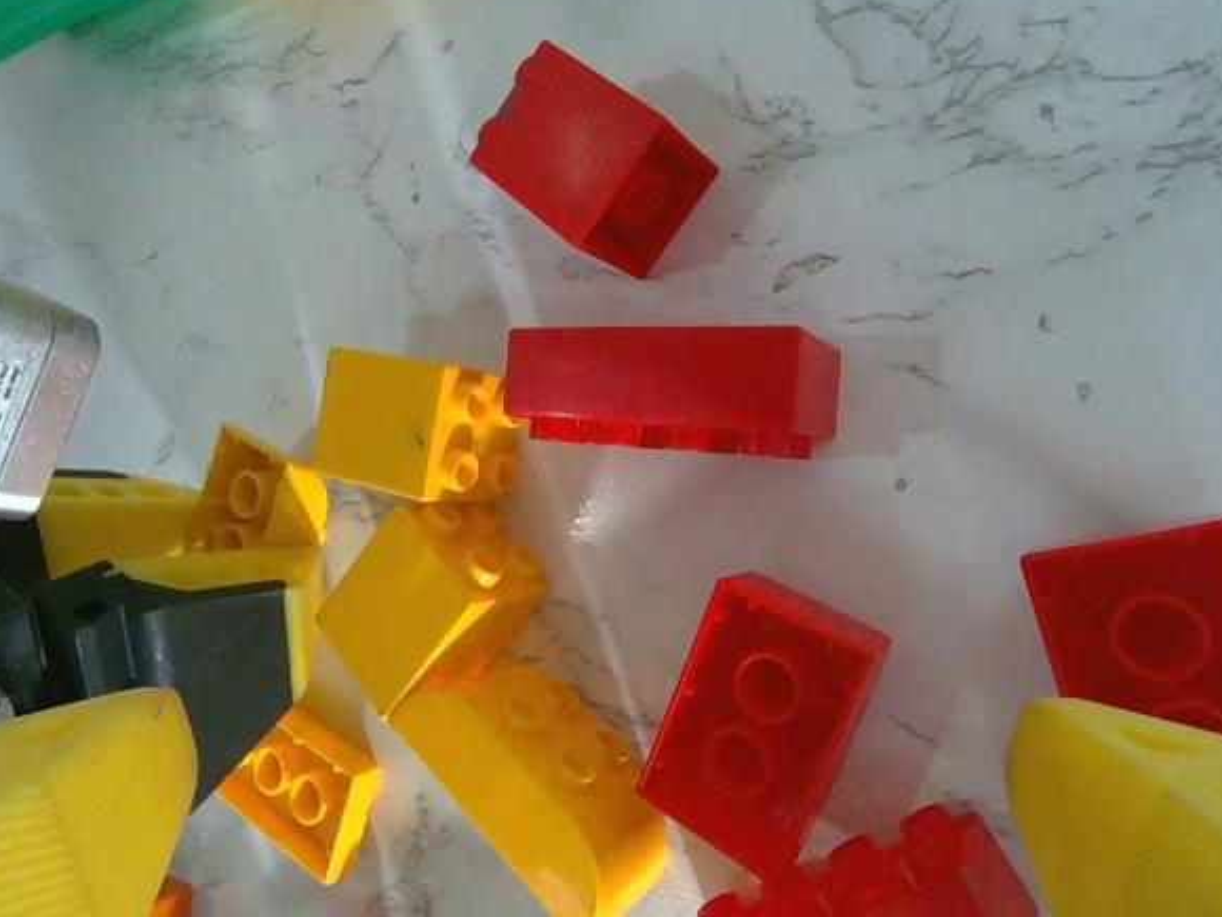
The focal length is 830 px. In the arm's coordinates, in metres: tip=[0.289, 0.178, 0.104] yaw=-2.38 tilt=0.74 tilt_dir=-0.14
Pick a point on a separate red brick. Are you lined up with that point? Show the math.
Separate red brick: pixel (780, 669)
Going straight down, the gripper lands at: (791, 655)
Error right in the image ≈ -0.003 m
Error up in the image ≈ -0.003 m
Image right, in the arm's axes = (cos(yaw), sin(yaw)) = (cos(-2.38), sin(-2.38)) = (-0.724, -0.690)
Image up, in the arm's axes = (-sin(yaw), cos(yaw)) = (0.690, -0.724)
Move = error right × image right + error up × image up = -0.003 × (-0.724, -0.690) + (-0.003) × (0.690, -0.724) = (0.000, 0.004) m
Goal = tip + move = (0.289, 0.178) + (0.000, 0.004) = (0.289, 0.182) m
Length of the move = √(0.000² + 0.004²) = 0.004 m
Lined up (within 0.02 m)? 0.004 < 0.02, so yes
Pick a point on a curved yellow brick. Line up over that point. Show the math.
Curved yellow brick: pixel (542, 774)
Going straight down, the gripper lands at: (791, 655)
Error right in the image ≈ -0.050 m
Error up in the image ≈ -0.027 m
Image right, in the arm's axes = (cos(yaw), sin(yaw)) = (cos(-2.38), sin(-2.38)) = (-0.724, -0.690)
Image up, in the arm's axes = (-sin(yaw), cos(yaw)) = (0.690, -0.724)
Move = error right × image right + error up × image up = -0.050 × (-0.724, -0.690) + (-0.027) × (0.690, -0.724) = (0.018, 0.054) m
Goal = tip + move = (0.289, 0.178) + (0.018, 0.054) = (0.307, 0.232) m
Length of the move = √(0.018² + 0.054²) = 0.057 m
Already lined up (within 0.02 m)? 0.057 ≥ 0.02, so no
